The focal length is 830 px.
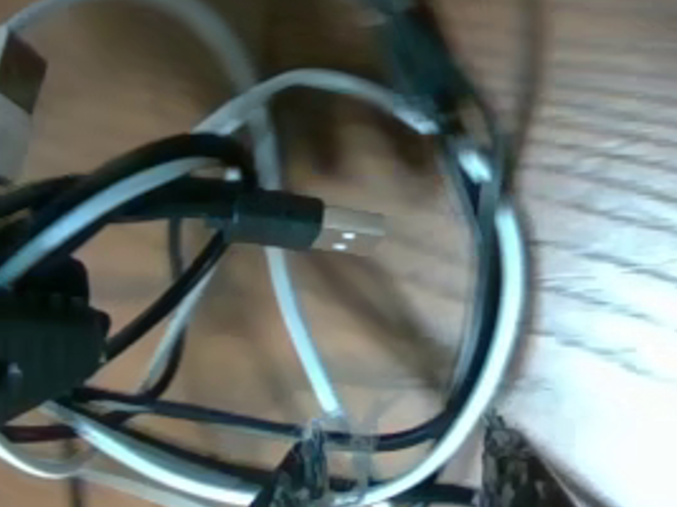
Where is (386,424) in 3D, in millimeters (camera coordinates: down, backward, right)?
(40, -193, 11)

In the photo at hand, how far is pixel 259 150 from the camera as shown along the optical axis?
0.629 ft

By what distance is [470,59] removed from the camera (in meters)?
0.15

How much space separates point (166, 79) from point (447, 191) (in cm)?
8.3

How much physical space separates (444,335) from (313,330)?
37 millimetres

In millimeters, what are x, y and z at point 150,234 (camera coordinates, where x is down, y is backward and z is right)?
(-5, -227, -51)

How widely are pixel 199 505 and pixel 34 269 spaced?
0.12 meters

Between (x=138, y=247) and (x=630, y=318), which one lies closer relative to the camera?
(x=630, y=318)

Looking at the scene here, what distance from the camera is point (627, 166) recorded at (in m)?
0.14

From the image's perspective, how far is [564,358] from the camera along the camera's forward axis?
15.9 cm

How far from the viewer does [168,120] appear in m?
0.21

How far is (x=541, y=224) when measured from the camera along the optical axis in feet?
0.51

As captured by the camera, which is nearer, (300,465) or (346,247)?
(300,465)

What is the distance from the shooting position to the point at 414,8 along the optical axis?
158 mm

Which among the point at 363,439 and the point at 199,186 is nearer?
the point at 199,186

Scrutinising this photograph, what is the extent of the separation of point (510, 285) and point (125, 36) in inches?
4.69

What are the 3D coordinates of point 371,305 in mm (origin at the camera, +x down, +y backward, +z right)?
(12, -186, 8)

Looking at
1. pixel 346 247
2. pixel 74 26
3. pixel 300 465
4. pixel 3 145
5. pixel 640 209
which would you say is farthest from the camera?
pixel 74 26

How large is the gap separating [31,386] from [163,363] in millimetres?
90

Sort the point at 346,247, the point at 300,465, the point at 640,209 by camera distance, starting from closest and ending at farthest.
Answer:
the point at 300,465
the point at 640,209
the point at 346,247

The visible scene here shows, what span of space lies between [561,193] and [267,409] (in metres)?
0.10

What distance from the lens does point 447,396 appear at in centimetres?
18.0

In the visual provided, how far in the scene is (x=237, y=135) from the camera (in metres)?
0.20
